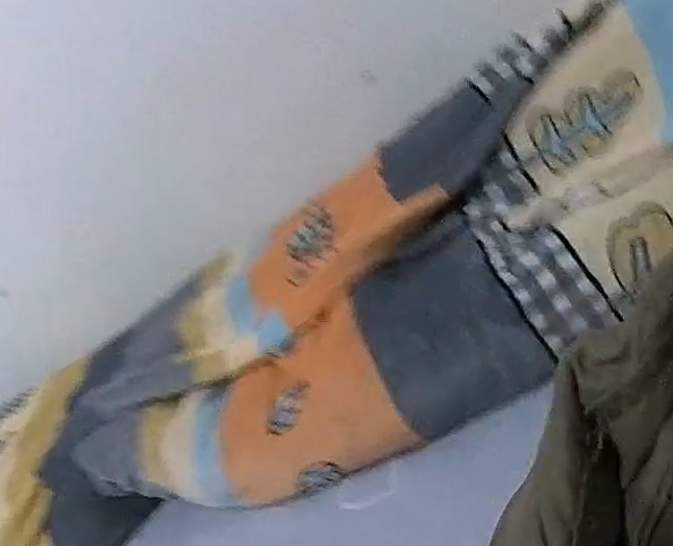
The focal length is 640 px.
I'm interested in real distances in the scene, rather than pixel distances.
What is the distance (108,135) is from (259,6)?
291 millimetres

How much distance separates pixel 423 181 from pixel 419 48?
1.176 feet

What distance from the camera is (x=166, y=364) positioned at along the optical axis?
0.618m

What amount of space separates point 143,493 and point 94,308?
1.738ft

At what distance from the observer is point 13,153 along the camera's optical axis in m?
0.943

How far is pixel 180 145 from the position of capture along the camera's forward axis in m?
0.927

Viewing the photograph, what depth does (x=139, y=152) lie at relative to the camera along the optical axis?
935 millimetres

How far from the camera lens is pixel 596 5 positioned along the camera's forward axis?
495mm

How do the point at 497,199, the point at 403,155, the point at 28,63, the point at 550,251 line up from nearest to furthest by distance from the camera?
1. the point at 550,251
2. the point at 497,199
3. the point at 403,155
4. the point at 28,63

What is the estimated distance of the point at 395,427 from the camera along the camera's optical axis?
1.516ft

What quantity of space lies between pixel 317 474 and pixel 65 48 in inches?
29.49

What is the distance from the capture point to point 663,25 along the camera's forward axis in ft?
1.418

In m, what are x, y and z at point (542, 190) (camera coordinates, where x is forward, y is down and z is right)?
(0.485, -0.068, 0.158)

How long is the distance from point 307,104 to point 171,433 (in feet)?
1.684

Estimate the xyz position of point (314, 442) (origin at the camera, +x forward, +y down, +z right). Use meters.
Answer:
(0.485, 0.129, -0.020)

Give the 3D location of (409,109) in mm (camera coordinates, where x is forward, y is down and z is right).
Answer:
(881, -230, 93)

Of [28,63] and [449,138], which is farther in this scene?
[28,63]

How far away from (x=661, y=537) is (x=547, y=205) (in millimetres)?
433

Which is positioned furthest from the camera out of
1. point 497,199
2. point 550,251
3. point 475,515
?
point 497,199

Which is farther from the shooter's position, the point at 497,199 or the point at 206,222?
the point at 206,222

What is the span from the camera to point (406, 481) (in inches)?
17.95

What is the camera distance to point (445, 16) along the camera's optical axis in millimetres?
820
